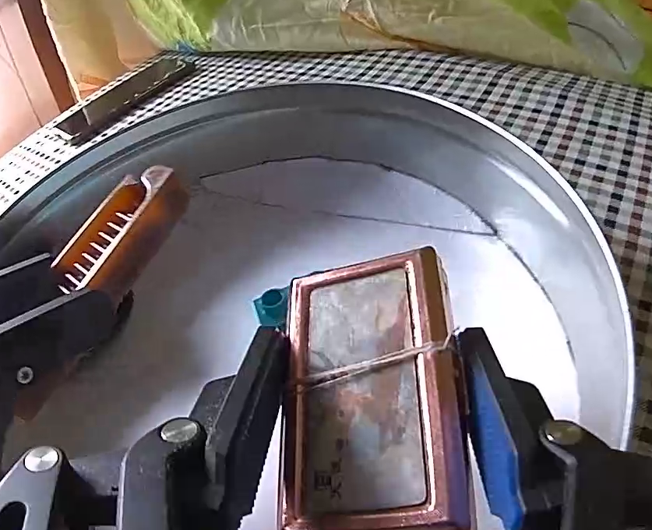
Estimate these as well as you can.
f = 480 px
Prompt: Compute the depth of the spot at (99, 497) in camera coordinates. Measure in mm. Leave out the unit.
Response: 70

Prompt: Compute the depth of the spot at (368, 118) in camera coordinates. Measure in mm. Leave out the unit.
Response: 227

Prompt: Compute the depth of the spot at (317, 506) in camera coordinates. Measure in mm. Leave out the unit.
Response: 91

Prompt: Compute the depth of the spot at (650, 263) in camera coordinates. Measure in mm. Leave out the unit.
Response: 191

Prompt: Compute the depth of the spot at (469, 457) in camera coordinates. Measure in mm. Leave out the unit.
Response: 92

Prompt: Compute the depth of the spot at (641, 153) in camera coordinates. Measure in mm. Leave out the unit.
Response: 246

